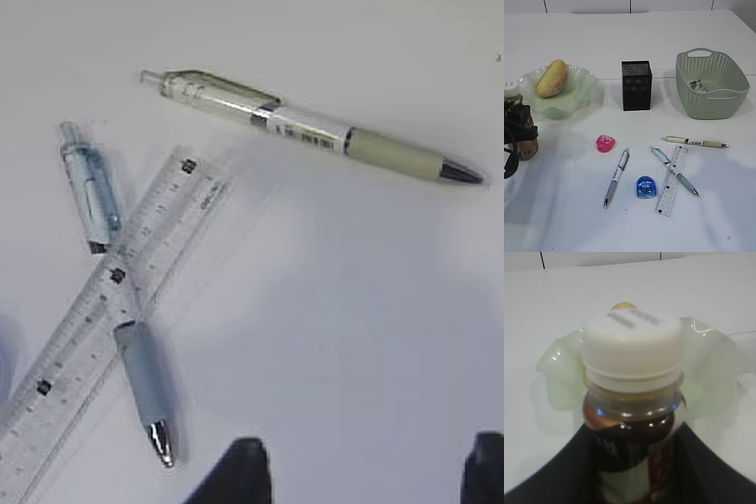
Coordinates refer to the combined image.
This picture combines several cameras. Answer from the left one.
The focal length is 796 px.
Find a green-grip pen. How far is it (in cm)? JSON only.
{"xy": [318, 129], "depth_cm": 31.4}
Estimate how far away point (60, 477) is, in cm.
29.7
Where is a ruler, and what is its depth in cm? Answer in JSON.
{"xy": [88, 348], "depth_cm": 30.6}
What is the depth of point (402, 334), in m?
0.294
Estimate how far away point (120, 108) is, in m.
0.338
